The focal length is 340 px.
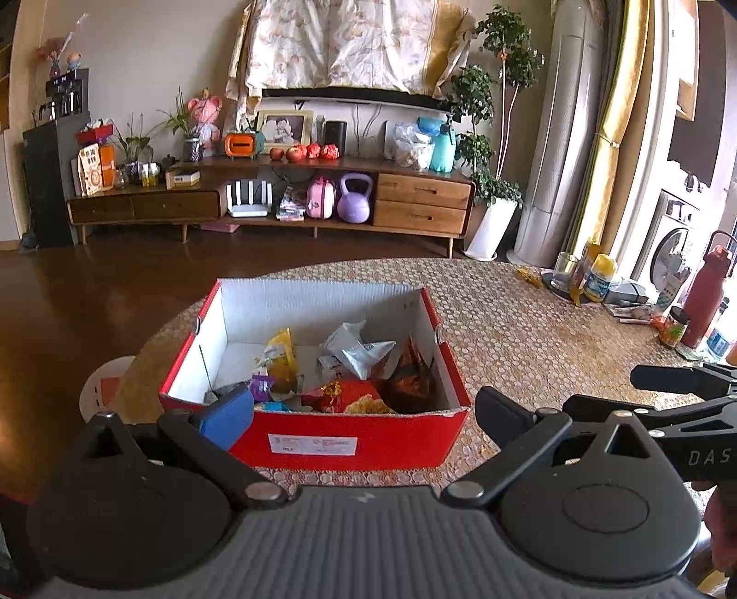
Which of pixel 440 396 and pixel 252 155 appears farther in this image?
pixel 252 155

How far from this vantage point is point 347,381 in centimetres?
35.3

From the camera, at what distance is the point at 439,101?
63.50 inches

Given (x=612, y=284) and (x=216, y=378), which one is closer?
(x=216, y=378)

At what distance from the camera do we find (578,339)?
0.57m

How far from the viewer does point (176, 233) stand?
1.90 m

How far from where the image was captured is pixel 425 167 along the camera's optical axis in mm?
1689

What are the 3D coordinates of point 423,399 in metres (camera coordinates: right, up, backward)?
(0.060, -0.094, -0.341)

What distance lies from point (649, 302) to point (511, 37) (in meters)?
1.44

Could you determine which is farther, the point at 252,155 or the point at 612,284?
the point at 252,155

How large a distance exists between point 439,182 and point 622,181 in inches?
40.92

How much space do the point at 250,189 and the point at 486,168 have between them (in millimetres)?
1346

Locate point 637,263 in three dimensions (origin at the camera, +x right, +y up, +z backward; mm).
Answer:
(1612, 261, -1564)

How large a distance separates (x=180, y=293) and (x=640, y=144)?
2.42m

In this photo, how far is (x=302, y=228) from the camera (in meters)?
2.05

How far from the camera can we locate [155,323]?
1256 mm

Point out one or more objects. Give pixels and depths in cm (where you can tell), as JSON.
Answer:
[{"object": "white stool", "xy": [103, 384], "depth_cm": 70.9}, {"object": "red cardboard box", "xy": [322, 443], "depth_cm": 29.2}, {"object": "red flask", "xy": [706, 299]}, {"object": "small jar", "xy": [674, 325]}, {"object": "glass", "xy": [564, 269]}, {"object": "yellow-capped bottle", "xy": [600, 279], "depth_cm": 66.2}]

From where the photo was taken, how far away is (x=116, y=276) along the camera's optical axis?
1482 millimetres
